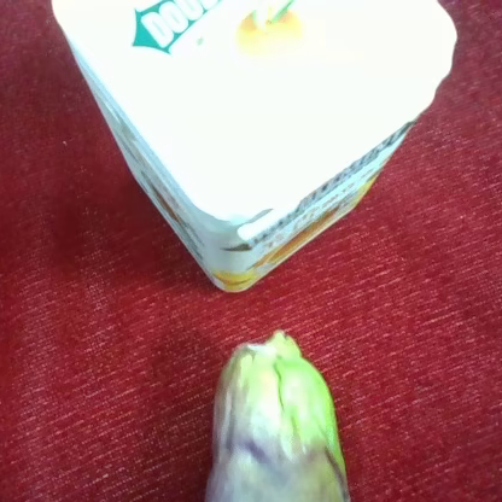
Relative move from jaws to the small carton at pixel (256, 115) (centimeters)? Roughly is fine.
The small carton is 0 centimetres right, 6 centimetres up and 0 centimetres forward.
